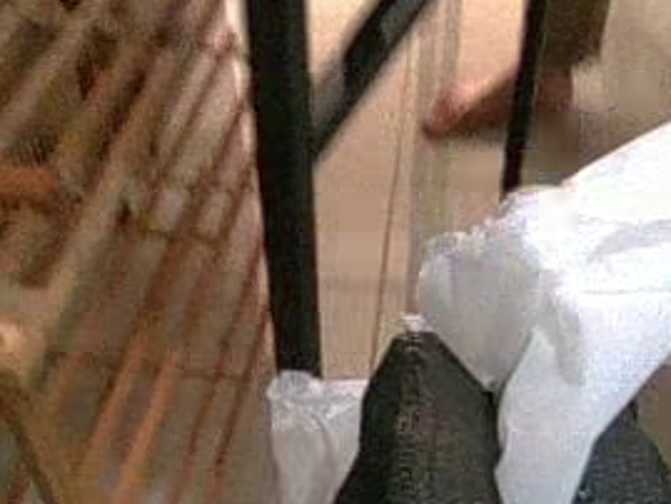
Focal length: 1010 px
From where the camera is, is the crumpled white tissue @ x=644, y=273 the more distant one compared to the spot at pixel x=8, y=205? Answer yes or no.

no

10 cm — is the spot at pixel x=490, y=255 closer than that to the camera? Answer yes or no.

yes

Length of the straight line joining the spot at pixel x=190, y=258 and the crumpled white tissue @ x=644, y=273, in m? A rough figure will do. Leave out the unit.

1.02

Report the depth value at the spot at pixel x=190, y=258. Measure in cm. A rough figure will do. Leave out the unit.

108

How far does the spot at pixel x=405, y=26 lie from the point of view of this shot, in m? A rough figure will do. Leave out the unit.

0.60

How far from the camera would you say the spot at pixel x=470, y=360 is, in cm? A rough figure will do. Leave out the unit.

8

